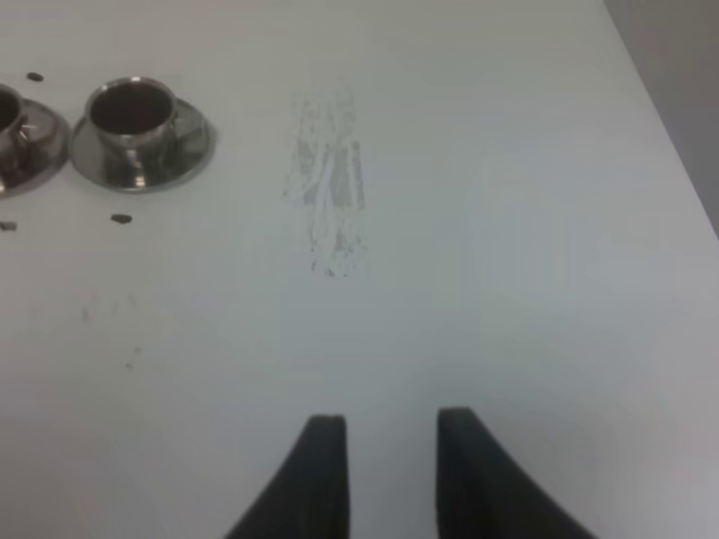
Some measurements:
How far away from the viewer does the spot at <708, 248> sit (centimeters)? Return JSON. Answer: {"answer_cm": 46.1}
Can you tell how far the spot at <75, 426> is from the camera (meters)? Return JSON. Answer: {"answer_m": 0.359}
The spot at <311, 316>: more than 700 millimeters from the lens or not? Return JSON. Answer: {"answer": false}
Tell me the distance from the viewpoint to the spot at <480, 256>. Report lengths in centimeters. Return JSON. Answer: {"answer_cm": 44.5}
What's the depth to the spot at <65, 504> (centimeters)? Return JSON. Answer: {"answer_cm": 8.8}
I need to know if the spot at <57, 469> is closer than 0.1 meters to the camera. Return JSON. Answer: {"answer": false}
